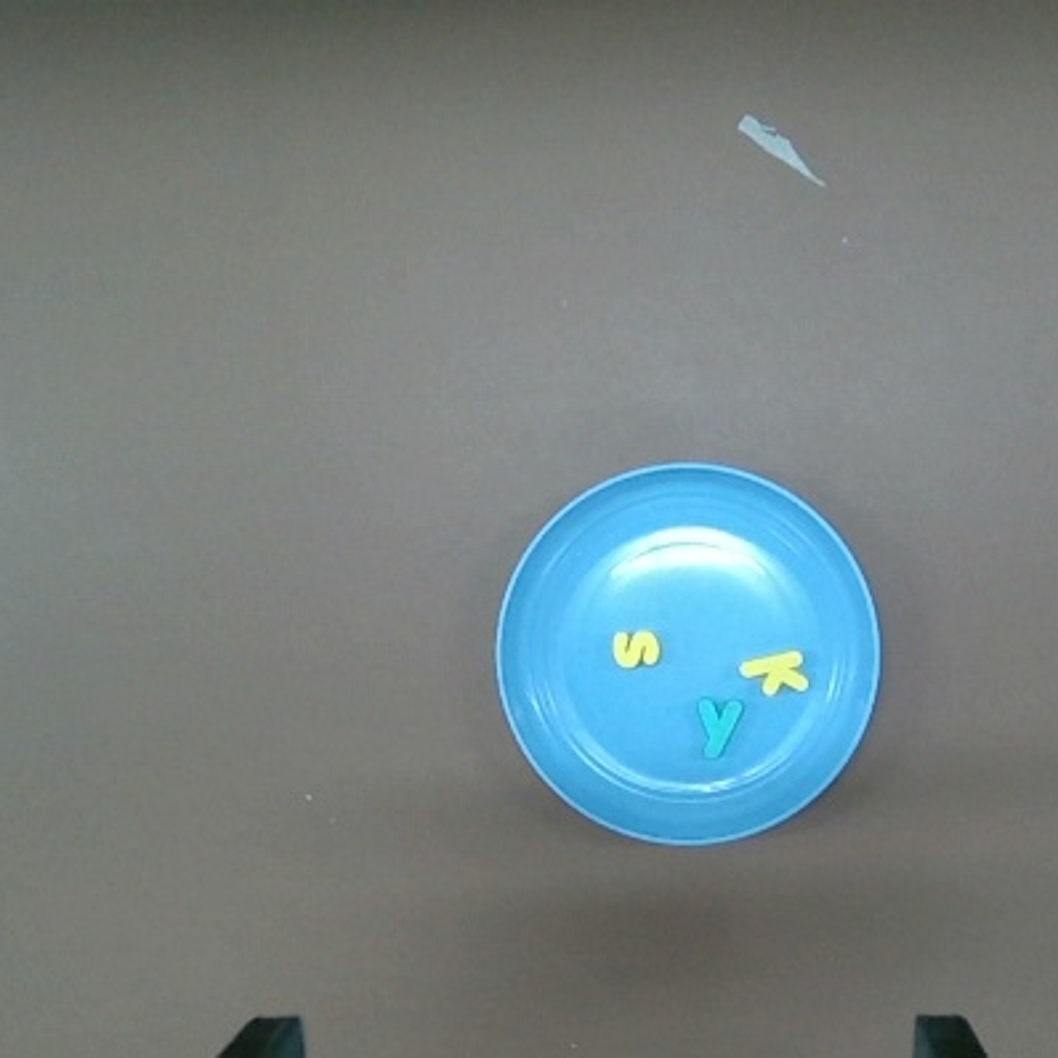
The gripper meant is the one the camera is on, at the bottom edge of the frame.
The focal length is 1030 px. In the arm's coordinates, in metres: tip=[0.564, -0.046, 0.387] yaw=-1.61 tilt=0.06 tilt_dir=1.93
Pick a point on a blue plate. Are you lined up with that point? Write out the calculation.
Blue plate: at (689, 649)
Going straight down, the gripper lands at: (699, 685)
Offset right in the image ≈ -0.005 m
Offset up in the image ≈ 0.019 m
Image right, in the arm's axes = (cos(yaw), sin(yaw)) = (cos(-1.61), sin(-1.61)) = (-0.039, -0.999)
Image up, in the arm's axes = (-sin(yaw), cos(yaw)) = (0.999, -0.039)
Move = offset right * image right + offset up * image up = -0.005 * (-0.039, -0.999) + 0.019 * (0.999, -0.039) = (0.019, 0.004) m
New position = tip + move = (0.564, -0.046) + (0.019, 0.004) = (0.583, -0.042) m
Length of the move = sqrt(0.019^2 + 0.004^2) = 0.019 m
Lined up (within 0.02 m)? 0.019 < 0.02, so yes
